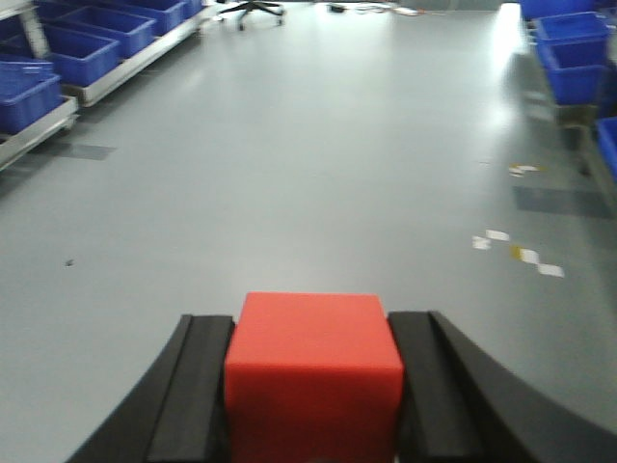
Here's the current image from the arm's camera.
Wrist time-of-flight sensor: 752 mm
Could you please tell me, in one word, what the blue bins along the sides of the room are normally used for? Storage
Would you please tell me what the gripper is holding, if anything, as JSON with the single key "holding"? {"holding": "red box-shaped object"}
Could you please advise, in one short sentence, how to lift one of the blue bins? Please hold it firmly by opposite sides and keep it level.
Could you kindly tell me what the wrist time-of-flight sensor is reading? It reads 752 mm.
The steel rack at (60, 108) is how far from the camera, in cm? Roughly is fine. roughly 243 cm
